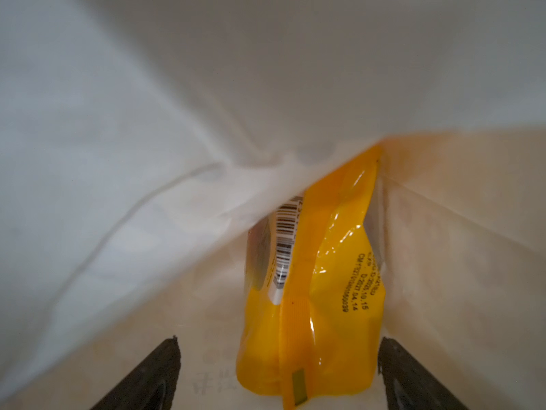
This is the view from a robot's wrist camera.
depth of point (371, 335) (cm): 10
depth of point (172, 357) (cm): 8
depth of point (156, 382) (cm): 7
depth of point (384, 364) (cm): 8
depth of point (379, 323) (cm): 10
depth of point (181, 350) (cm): 22
